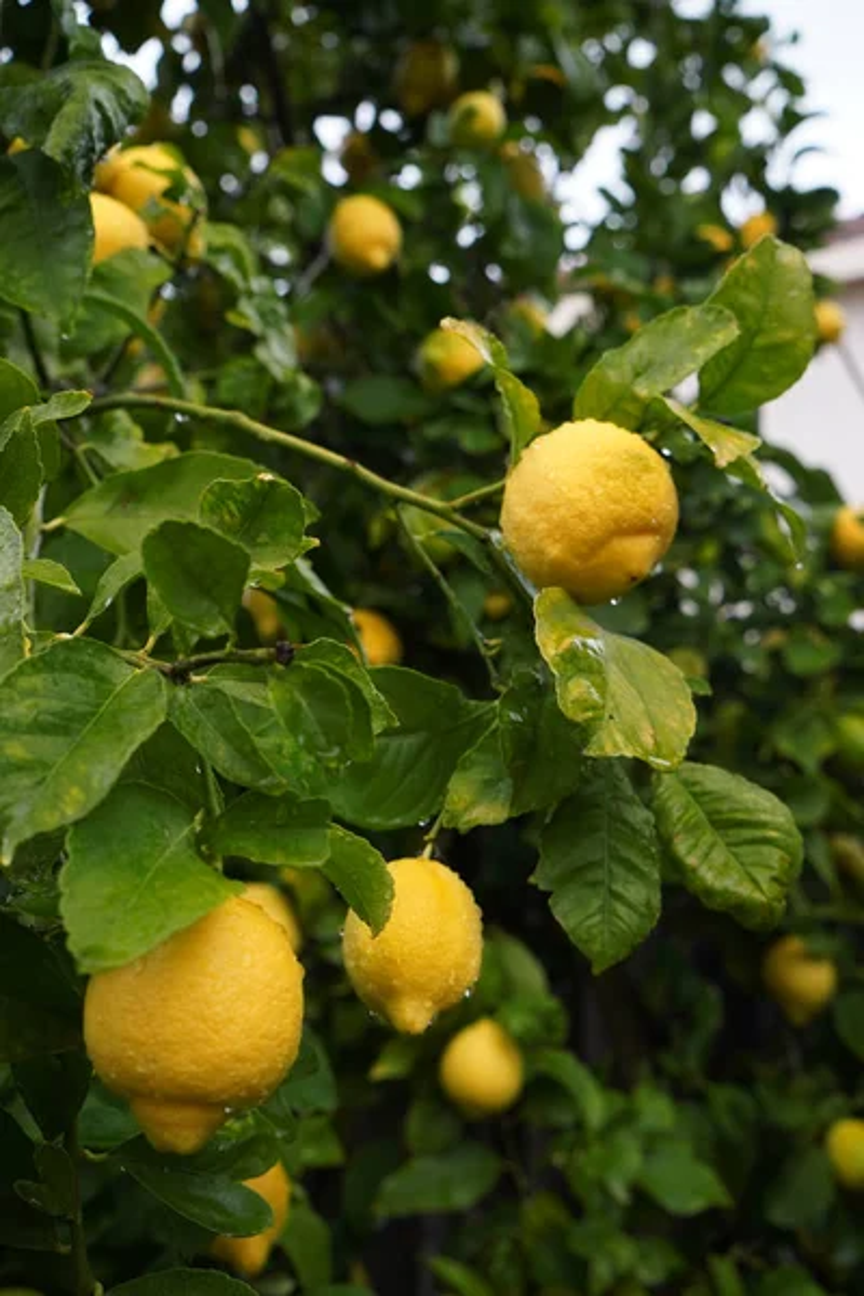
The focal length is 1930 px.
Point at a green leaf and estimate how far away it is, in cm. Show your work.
Location: (601, 867)
Edges: (599, 763), (605, 968)
Size in the image = √((605 - 599)² + (968 - 763)²) = 205 px
Actual size ≈ 7.8 cm
Depth = focal length · actual size / size in the image = 1930 · 7.8 / 205 = 73.4 cm
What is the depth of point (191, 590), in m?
0.636
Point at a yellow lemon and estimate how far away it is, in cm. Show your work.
Location: (197, 1024)
Edges: (132, 1109), (275, 923)
Size in the image = √((275 - 132)² + (1109 - 923)²) = 235 px
Actual size ≈ 7.5 cm
Depth = focal length · actual size / size in the image = 1930 · 7.5 / 235 = 61.6 cm
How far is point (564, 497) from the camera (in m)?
0.712
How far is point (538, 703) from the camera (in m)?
0.743
